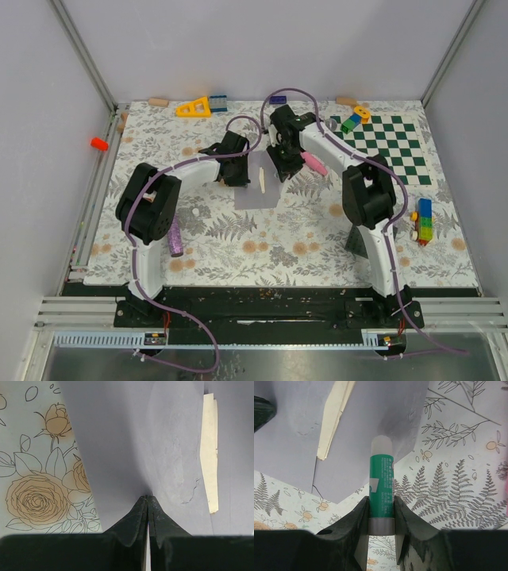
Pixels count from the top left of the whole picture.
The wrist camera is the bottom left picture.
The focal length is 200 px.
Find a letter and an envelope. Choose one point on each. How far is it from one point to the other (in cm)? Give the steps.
Letter: pixel (209, 454), depth ≈ 15.2 cm
Envelope: pixel (129, 431), depth ≈ 13.1 cm
Difference across the image ≈ 6.0 cm
Depth difference = 15.2 - 13.1 = 2.1 cm
Distance = √(difference across the image² + depth difference²) = √(6.0² + 2.1²) = 6.4 cm
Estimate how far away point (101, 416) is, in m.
0.124
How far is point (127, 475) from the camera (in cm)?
14.1
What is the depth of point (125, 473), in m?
0.140
